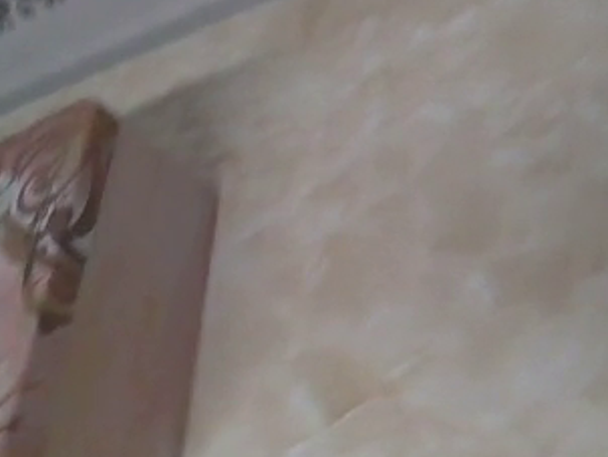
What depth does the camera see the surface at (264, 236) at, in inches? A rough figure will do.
15 inches, roughly.

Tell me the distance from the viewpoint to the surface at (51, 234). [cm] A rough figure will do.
The surface at (51, 234) sits about 33 centimeters away.

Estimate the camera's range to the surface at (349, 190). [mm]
Depth: 364 millimeters.

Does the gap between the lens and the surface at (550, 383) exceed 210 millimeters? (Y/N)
Y.

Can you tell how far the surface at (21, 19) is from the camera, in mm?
That's 605 millimeters.

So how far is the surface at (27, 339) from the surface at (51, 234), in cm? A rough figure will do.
The distance is about 5 centimeters.

